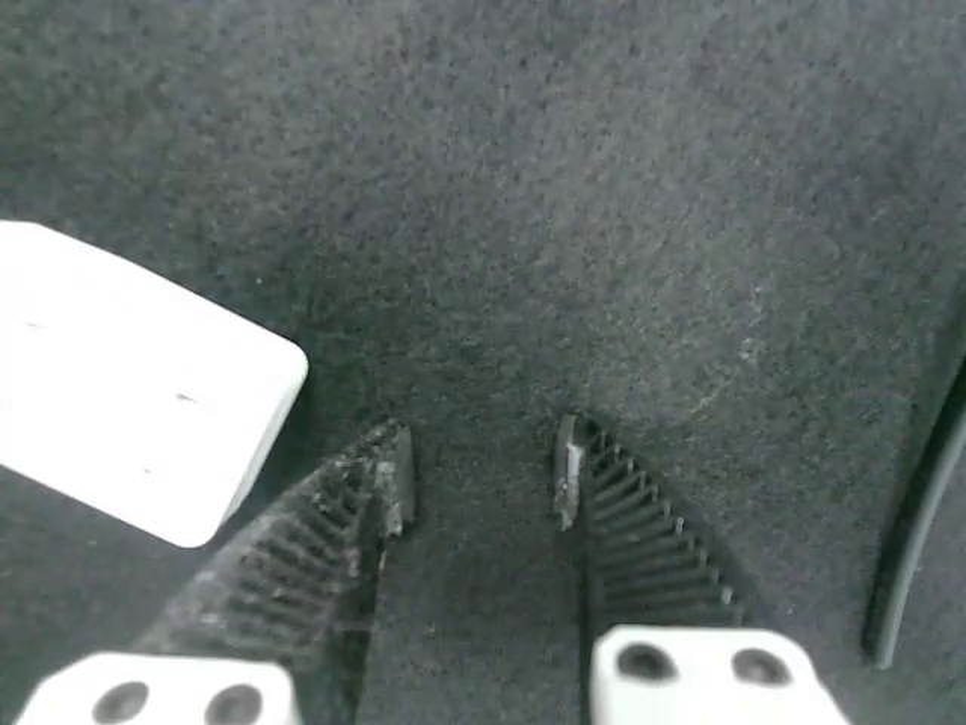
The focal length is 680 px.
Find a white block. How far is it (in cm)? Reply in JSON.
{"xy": [138, 402], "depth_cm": 9.5}
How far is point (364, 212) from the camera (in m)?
0.11
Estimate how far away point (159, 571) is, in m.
0.12
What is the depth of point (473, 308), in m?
0.11
